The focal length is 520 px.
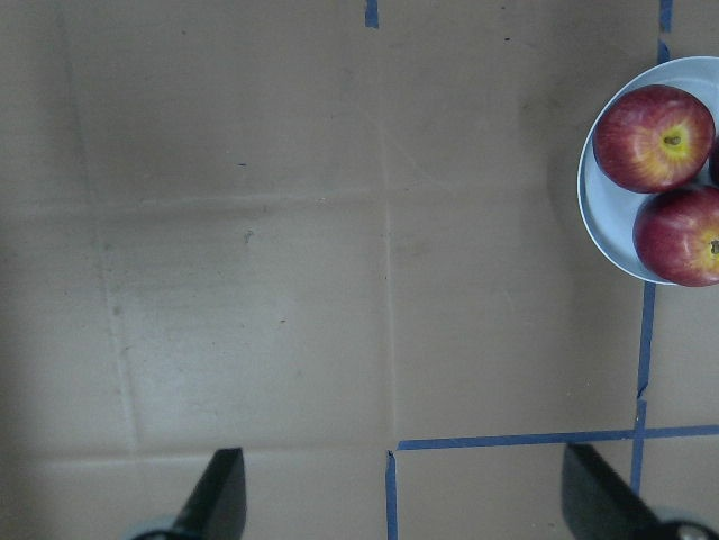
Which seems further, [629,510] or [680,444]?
[680,444]

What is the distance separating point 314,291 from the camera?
0.458m

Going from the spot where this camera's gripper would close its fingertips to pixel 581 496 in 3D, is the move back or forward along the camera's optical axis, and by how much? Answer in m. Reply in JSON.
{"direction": "back", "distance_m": 0.028}

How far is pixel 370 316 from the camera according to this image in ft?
1.517

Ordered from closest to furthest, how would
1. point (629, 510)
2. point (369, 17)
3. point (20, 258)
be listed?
point (629, 510)
point (369, 17)
point (20, 258)

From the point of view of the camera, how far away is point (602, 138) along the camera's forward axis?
1.276 ft

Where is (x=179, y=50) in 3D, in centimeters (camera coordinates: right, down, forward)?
(-14.5, -17.7, 41.6)

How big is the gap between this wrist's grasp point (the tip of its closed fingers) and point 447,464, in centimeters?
36.2

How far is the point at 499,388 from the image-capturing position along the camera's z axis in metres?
0.477

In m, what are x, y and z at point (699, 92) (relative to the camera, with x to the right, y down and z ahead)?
(0.272, -0.144, 0.417)

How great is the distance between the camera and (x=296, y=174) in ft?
1.432

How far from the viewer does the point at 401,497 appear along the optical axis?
0.501 m

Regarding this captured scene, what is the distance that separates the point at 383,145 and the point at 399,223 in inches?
2.59

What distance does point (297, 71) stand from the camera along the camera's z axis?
0.419 m

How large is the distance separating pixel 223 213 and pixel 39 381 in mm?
231

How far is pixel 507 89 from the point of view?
0.422 m

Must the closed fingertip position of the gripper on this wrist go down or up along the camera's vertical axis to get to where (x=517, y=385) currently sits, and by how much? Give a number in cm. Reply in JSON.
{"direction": "down", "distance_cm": 4.6}

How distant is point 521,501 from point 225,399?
0.980ft

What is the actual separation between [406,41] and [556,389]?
0.330 meters

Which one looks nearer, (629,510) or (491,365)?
(629,510)

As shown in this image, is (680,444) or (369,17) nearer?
(369,17)

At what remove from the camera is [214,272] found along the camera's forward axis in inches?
17.86

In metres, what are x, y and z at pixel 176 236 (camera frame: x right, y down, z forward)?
(-0.157, -0.030, 0.447)

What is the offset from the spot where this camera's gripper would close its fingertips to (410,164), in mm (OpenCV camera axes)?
(29, -147, 274)

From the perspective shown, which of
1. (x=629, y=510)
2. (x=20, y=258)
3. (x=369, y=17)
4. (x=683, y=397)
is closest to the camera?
(x=629, y=510)

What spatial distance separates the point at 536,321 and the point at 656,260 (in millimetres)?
108

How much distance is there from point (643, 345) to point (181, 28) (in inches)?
18.76
